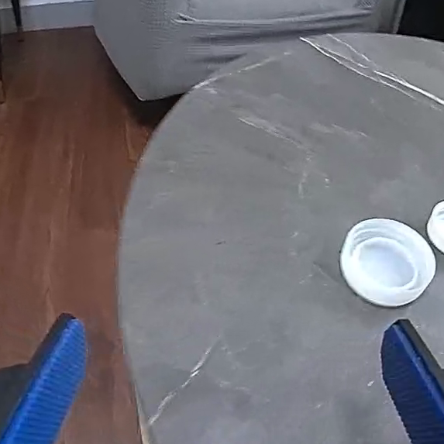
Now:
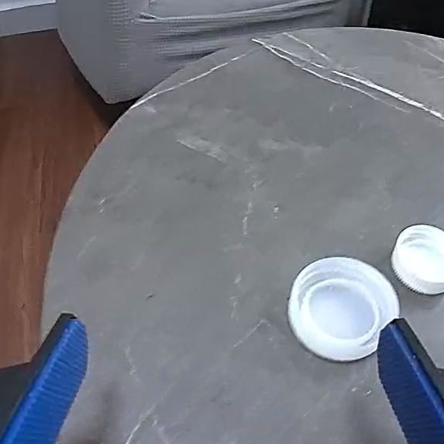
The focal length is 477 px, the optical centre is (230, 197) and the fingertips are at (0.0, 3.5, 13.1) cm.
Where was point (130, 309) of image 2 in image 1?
[201, 252]
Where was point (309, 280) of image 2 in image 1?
[359, 237]
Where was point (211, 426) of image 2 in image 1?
[275, 353]
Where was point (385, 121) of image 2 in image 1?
[419, 116]
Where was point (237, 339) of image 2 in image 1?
[296, 282]
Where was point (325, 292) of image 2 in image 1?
[372, 248]
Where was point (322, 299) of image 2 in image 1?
[369, 254]
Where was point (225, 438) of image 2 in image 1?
[287, 364]
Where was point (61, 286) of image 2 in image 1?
[137, 230]
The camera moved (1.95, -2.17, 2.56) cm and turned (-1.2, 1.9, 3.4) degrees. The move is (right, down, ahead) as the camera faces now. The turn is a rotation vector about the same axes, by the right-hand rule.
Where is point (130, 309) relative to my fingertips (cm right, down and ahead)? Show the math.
In image 1: (201, 252)
Lens distortion: small
With the camera's turn undone = (201, 252) rotated by (1.2, -1.9, -3.4) degrees = (188, 244)
Disparity in y = 244 - 309 = -65 px
Pixels from centre = 244 - 197 = 47 px
Depth = (focal length * move down - pixels from centre * move ahead) / disparity = (477 * (-2.17) - 47 * 2.56) / (-65) = (-1035.09 - 120.32) / (-65) = -1155.41 / (-65) = 17.8 cm
Right of the camera: about -3.9 cm
Down from the camera: about 4.3 cm
From the fingertips = (right, down, depth) - fingertips = (-3.9, 4.3, 17.8) - (0.0, 3.5, 13.1) = (-3.9, 0.8, 4.7) cm
Between the fingers? no
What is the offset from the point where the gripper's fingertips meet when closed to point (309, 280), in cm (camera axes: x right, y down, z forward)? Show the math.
In image 1: (359, 237)
Lens distortion: small
With the camera's turn undone = (359, 237) rotated by (1.2, -1.9, -3.4) degrees = (344, 219)
Disparity in y = 219 - 280 = -61 px
Pixels from centre = 219 - 197 = 22 px
Depth = (focal length * move down - pixels from centre * move ahead) / disparity = (477 * (-2.17) - 22 * 2.56) / (-61) = (-1035.09 - 56.32) / (-61) = -1091.41 / (-61) = 17.9 cm
Right of the camera = (x - centre x) * depth / focal length = (309 - 230) * 17.9 / 477 = 3.0 cm
Down from the camera = (y - centre y) * depth / focal length = (280 - 197) * 17.9 / 477 = 3.1 cm
From the fingertips = (right, down, depth) - fingertips = (3.0, 3.1, 17.9) - (0.0, 3.5, 13.1) = (3.0, -0.4, 4.8) cm
Between the fingers? no
